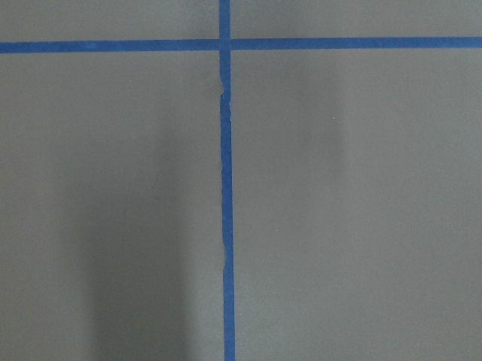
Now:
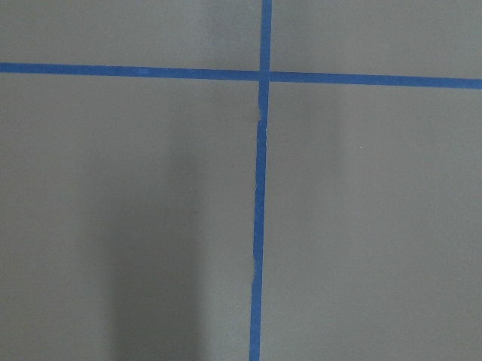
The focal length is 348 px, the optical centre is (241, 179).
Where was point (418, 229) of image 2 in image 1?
[398, 204]
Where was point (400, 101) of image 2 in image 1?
[374, 66]
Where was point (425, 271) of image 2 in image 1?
[406, 248]
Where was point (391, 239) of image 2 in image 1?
[369, 215]
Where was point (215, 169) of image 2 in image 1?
[176, 150]
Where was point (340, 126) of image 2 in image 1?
[310, 96]
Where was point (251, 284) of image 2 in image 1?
[222, 271]
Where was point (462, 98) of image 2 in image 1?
[441, 60]
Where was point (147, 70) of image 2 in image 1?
[95, 44]
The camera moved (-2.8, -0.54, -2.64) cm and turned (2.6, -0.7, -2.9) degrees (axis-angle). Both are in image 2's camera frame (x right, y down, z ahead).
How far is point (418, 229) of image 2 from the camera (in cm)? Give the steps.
Same point in image 1: (398, 204)
Lens distortion: small
Without the rotation = (398, 204) rotated by (-2.6, 0.7, 2.9) degrees = (402, 228)
Parallax in x = 402 - 418 = -16 px
Pixels from centre = 402 - 241 = 161 px
Depth = (focal length * move right - pixels from centre * move ahead) / parallax = (348 * (-2.8) - 161 * (-2.64)) / (-16) = (-974.4 - (-425.04)) / (-16) = -549.36 / (-16) = 34.3 cm
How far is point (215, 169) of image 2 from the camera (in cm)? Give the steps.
Same point in image 1: (176, 150)
Lens distortion: small
Without the rotation = (176, 150) rotated by (-2.6, 0.7, 2.9) degrees = (182, 163)
Parallax in x = 182 - 215 = -33 px
Pixels from centre = 182 - 241 = -59 px
Depth = (focal length * move right - pixels from centre * move ahead) / parallax = (348 * (-2.8) - (-59) * (-2.64)) / (-33) = (-974.4 - 155.76) / (-33) = -1130.16 / (-33) = 34.2 cm
